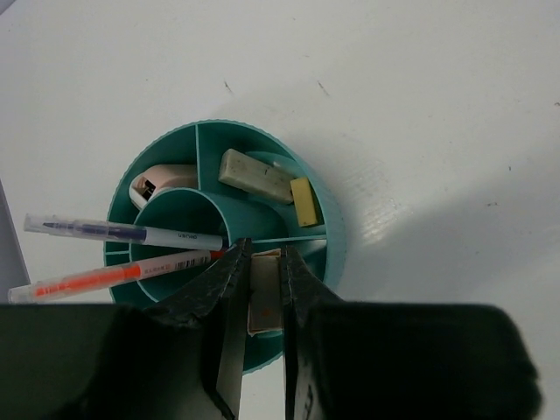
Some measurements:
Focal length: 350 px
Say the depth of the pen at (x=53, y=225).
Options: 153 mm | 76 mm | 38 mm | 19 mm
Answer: 153 mm
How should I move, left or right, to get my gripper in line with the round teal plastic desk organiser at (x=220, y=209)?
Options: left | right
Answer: left
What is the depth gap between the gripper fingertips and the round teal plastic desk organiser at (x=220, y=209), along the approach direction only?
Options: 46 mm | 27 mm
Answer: 27 mm
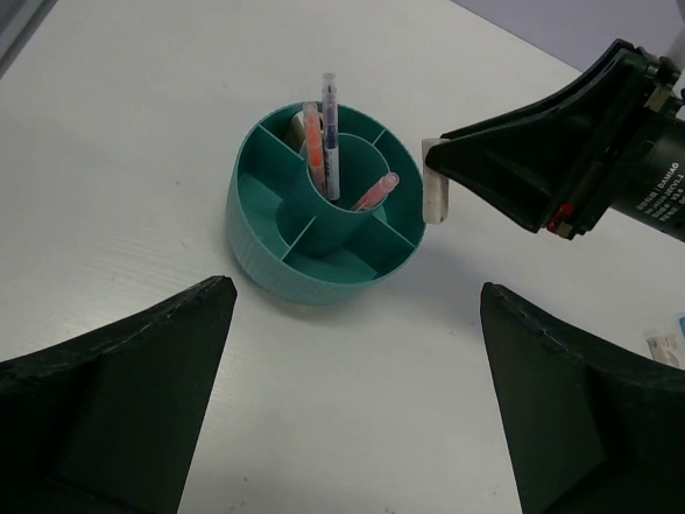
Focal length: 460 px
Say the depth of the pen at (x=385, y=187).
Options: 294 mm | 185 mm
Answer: 294 mm
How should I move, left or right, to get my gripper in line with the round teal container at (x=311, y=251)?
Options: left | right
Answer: left
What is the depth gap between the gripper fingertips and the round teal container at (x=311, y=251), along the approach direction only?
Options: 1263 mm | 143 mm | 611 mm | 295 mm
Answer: 143 mm
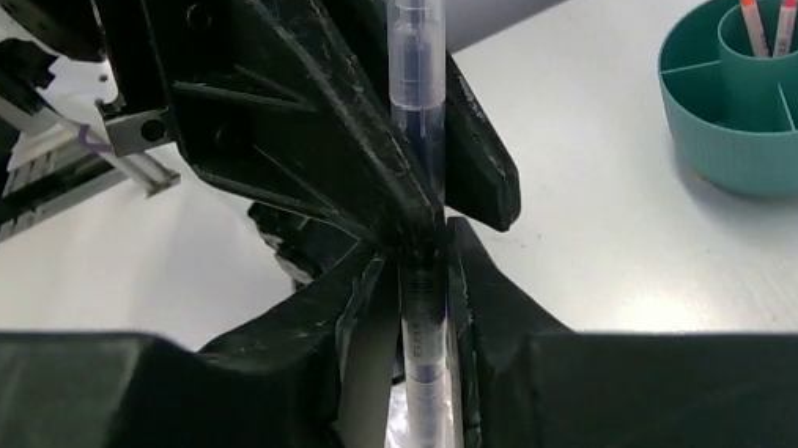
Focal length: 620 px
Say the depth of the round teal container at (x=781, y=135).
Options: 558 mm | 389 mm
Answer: 389 mm
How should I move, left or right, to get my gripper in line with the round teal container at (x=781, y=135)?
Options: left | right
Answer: right
